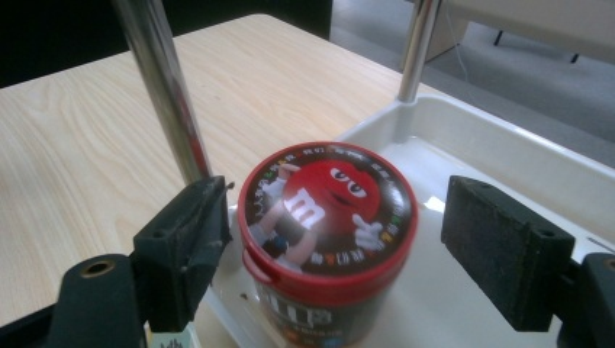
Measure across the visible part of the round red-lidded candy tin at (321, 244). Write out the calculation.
Real span: about 4.6 cm
Edge pixels: (244, 244), (411, 244)
Apparent span = 411 - 244 = 167 px
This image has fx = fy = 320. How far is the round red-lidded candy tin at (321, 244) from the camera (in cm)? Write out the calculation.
Depth = focal length * real span / apparent span = 320 * 4.6 / 167 = 8.8 cm
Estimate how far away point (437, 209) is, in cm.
21.1
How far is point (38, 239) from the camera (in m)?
0.231
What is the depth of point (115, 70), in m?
0.402
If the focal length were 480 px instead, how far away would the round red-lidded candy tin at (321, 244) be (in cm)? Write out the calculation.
Depth = focal length * real span / apparent span = 480 * 4.6 / 167 = 13.2 cm
